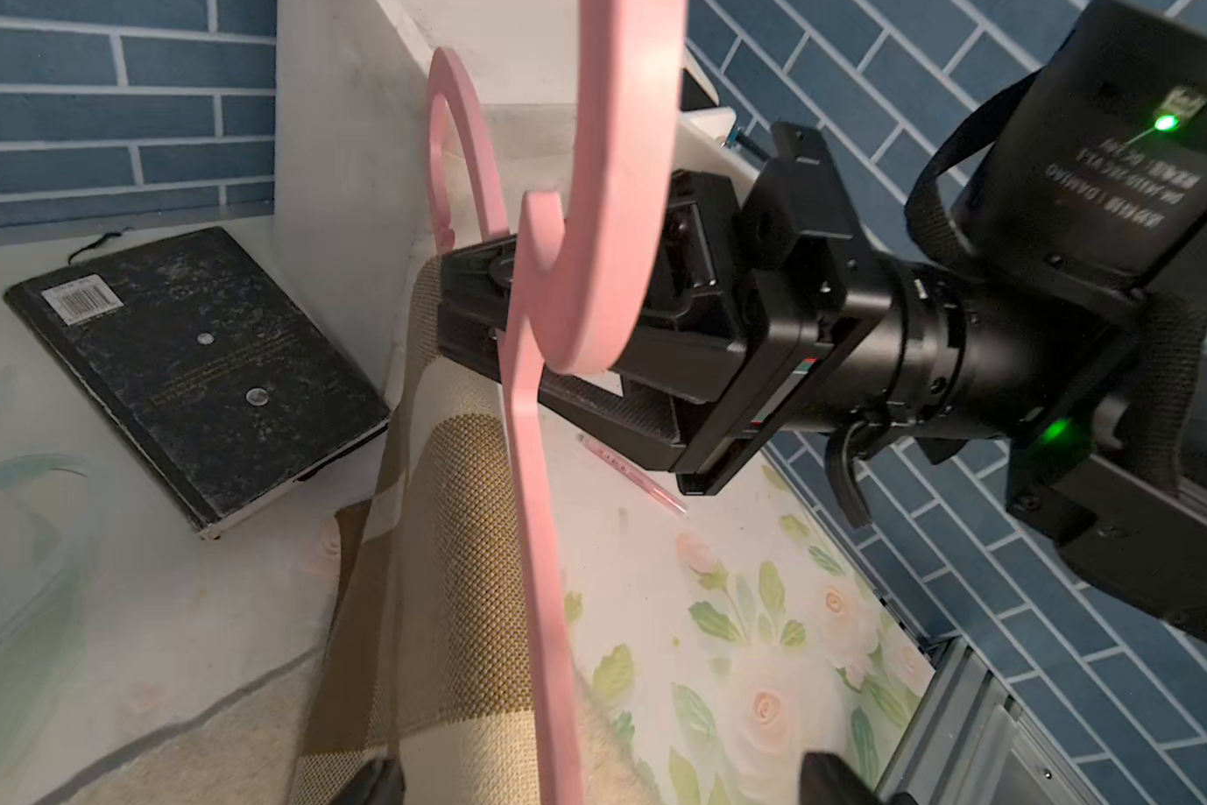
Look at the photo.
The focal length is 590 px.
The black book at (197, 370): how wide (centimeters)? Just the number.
15.1
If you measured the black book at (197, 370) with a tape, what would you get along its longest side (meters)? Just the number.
0.219
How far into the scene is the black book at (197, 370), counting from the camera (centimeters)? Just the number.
41.9
